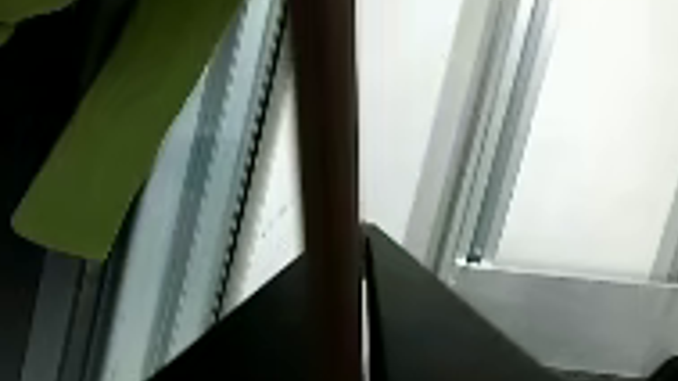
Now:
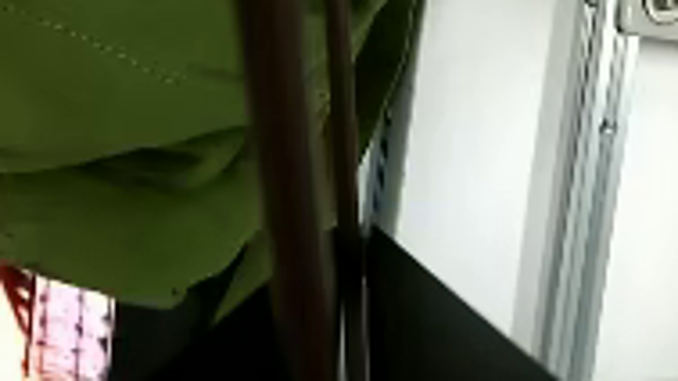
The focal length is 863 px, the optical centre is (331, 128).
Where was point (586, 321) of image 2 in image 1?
[501, 185]
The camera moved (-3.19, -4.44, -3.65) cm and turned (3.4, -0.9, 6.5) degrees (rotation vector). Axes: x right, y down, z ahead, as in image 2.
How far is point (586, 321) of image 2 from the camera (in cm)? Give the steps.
Same point in image 1: (501, 185)
Lens distortion: small
Corrected for the turn = (501, 185) rotated by (-3.4, 0.9, -6.5) degrees = (524, 216)
Parallax in y = 216 - 321 = -105 px
Pixels from centre = 216 - 128 = 88 px
Depth = (focal length * move down - pixels from centre * move ahead) / parallax = (863 * (-4.44) - 88 * (-3.65)) / (-105) = (-3831.72 - (-321.2)) / (-105) = -3510.52 / (-105) = 33.4 cm
